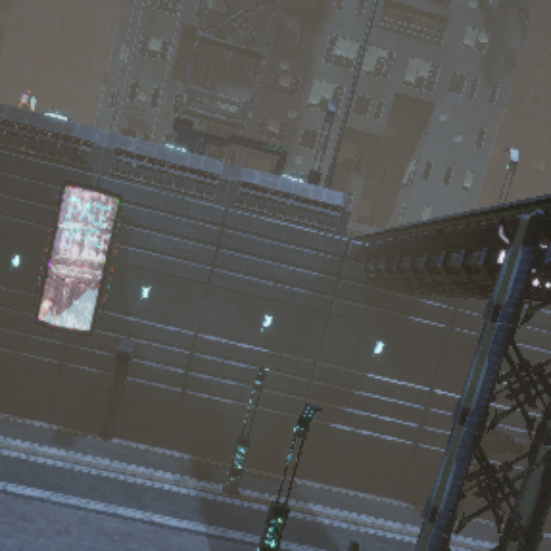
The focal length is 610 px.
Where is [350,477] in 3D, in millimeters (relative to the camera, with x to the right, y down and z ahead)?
(3684, 10316, 30714)

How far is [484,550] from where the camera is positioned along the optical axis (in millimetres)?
26676

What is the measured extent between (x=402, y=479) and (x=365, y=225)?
19793 mm

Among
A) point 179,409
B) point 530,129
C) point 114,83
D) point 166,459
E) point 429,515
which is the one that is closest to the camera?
point 429,515

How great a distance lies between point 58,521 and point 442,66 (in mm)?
40163

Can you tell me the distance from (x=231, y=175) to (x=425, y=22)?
24.3 meters

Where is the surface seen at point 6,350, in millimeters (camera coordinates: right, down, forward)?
(-12724, 3540, 27327)

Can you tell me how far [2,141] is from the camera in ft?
91.2

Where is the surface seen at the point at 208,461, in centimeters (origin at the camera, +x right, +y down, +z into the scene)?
(-331, 912, 2872)

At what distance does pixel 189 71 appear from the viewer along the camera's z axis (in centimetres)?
4053

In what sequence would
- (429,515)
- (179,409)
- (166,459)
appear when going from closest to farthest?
(429,515) → (166,459) → (179,409)

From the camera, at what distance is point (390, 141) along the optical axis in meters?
50.8

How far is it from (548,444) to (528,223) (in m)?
6.33

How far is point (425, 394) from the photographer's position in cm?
3123

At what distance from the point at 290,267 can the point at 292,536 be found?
12.8 metres

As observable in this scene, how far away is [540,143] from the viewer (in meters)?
75.4

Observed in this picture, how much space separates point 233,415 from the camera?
29.4m

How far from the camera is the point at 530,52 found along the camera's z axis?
75.1 m

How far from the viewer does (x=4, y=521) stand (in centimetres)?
1640

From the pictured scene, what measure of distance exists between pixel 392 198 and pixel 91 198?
27.4 m

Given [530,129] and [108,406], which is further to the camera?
[530,129]

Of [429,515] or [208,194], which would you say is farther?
[208,194]

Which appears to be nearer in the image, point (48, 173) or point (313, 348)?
point (48, 173)
